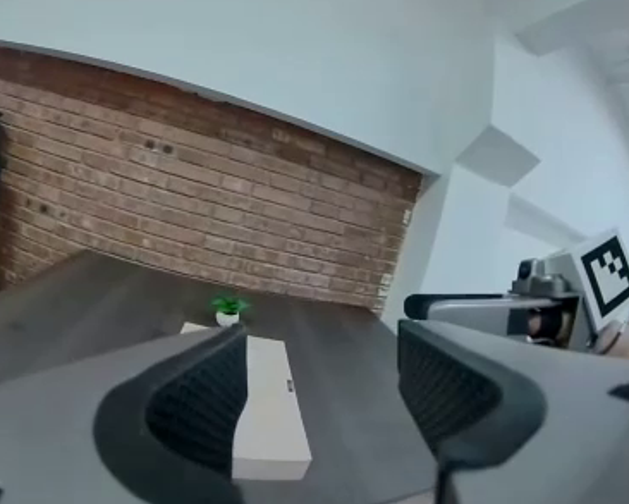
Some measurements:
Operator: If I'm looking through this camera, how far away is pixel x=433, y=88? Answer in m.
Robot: 0.886
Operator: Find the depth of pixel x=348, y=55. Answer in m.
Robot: 0.770
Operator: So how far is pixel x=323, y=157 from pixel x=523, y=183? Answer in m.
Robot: 1.065
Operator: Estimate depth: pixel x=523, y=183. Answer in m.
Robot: 1.092
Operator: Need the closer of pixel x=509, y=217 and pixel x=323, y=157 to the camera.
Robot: pixel x=323, y=157
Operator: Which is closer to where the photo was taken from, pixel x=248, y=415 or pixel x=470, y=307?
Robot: pixel x=470, y=307
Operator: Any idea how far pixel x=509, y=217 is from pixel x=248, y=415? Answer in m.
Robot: 1.628
